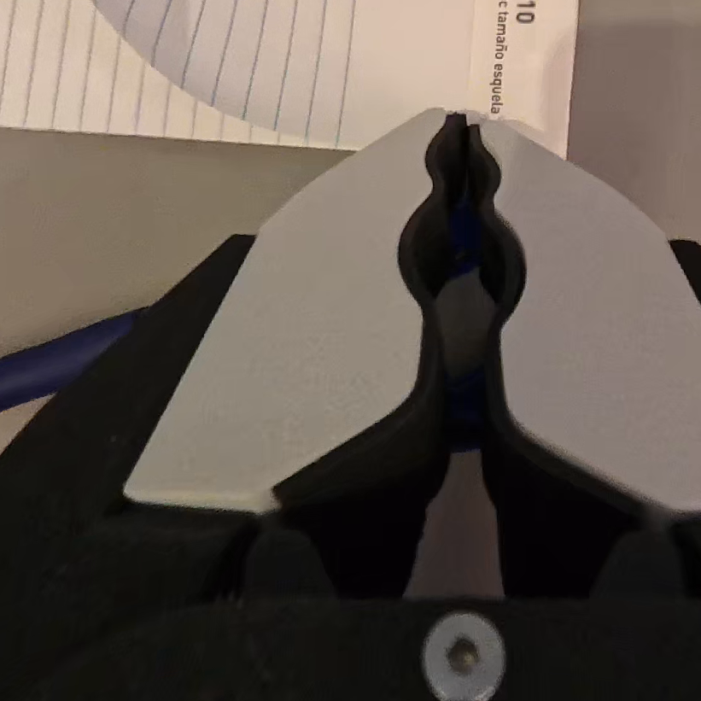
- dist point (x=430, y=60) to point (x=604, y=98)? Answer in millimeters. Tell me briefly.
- Approximately 39 millimeters.
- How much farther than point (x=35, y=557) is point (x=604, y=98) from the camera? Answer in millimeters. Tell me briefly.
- Point (x=604, y=98) is farther by 65 millimeters.
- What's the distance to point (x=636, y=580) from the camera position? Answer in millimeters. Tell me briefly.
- 59 millimeters, roughly.
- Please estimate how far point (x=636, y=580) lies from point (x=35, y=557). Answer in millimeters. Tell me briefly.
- 50 millimeters
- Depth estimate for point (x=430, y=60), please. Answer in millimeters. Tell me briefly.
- I'd say 140 millimeters.
